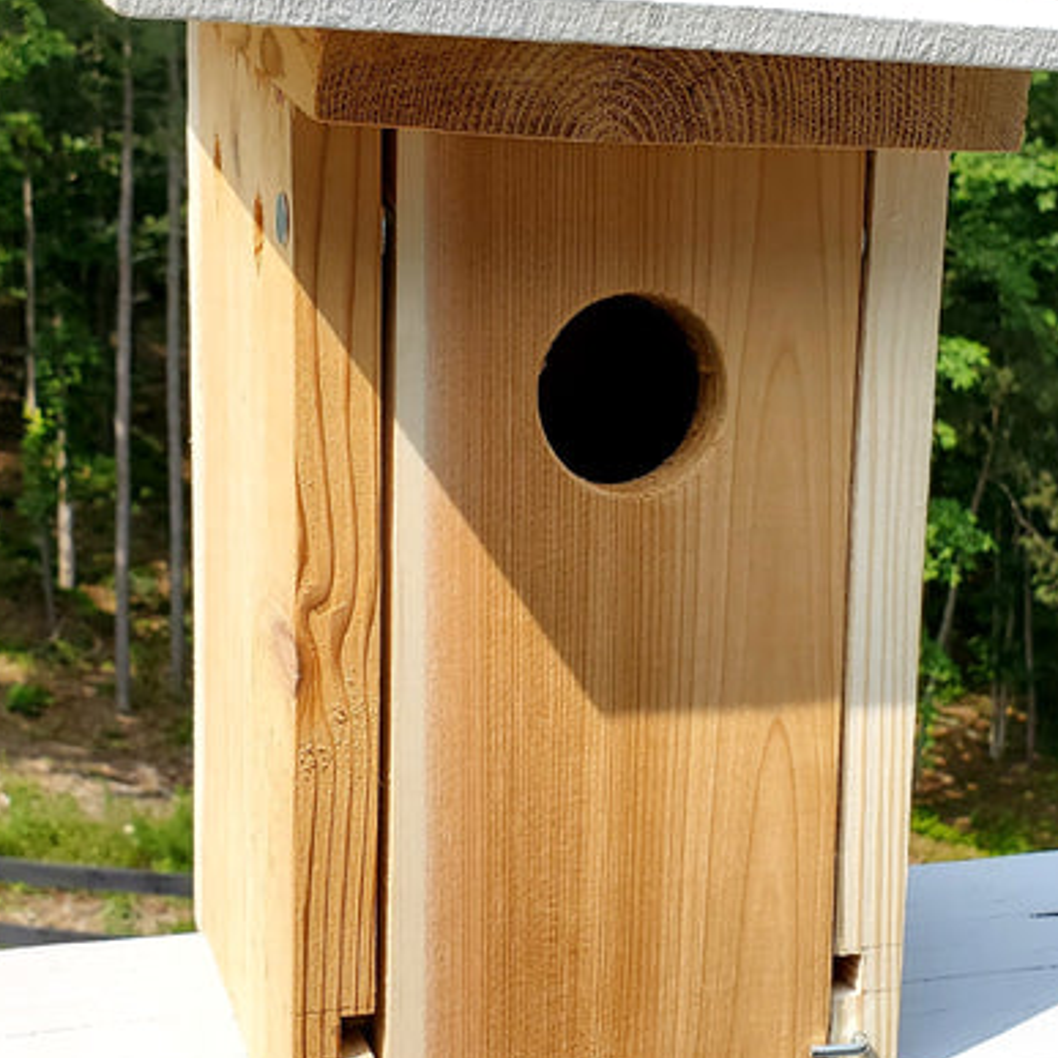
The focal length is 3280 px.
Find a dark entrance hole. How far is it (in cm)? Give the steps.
Location: (624, 389)
Edge pixels: (572, 471), (671, 310)
Span in the image = √((671 - 572)² + (471 - 310)²) = 189 px
Physical span ≈ 4.3 cm
Depth = focal length · physical span / span in the image = 3280 · 4.3 / 189 = 74.6 cm
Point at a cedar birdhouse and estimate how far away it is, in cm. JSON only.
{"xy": [559, 487], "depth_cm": 65.7}
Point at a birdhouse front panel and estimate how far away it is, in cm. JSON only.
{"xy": [611, 627], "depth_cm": 66.4}
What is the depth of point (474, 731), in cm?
65.6
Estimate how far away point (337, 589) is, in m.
0.646
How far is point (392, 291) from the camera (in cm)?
64.0
